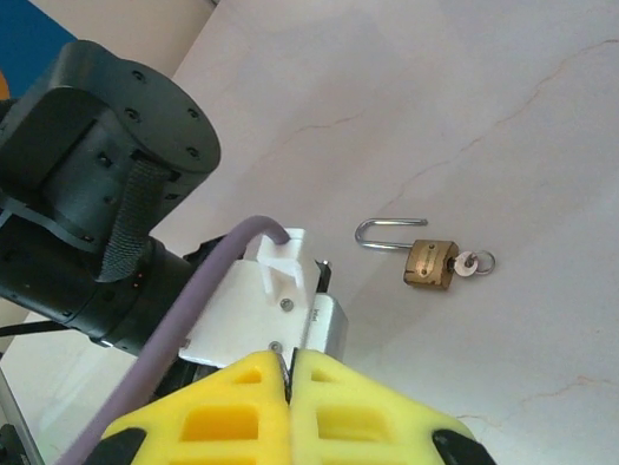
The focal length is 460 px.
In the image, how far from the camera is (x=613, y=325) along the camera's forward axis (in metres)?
0.225

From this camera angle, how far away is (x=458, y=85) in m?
0.357

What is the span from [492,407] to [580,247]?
0.095 m

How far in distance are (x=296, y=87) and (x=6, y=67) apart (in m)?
0.463

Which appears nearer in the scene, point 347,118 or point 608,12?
point 608,12

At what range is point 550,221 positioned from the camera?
26.6 cm

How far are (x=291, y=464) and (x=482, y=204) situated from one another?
26.7 centimetres

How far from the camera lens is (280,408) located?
70 mm

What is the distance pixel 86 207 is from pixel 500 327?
0.700ft

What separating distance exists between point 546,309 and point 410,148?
158 millimetres

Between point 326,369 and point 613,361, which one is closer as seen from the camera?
point 326,369

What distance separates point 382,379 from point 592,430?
0.107 meters

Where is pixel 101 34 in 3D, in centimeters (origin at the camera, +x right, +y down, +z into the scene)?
(-34.1, -32.5, 72.7)

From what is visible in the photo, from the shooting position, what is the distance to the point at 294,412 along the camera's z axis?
0.227ft

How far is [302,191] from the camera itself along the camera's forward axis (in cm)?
41.2

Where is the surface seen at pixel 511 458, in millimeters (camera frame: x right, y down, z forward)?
(94, 105, 225)

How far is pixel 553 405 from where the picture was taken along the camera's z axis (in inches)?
8.86

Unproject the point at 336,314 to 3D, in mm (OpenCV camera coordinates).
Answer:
(12, 36, 208)

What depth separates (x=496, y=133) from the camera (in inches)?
12.36

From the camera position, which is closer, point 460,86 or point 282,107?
point 460,86

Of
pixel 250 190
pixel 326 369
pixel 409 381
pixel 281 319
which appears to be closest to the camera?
pixel 326 369

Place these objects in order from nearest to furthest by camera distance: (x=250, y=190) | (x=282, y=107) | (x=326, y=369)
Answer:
(x=326, y=369), (x=250, y=190), (x=282, y=107)

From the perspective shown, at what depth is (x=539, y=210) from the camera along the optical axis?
272 millimetres
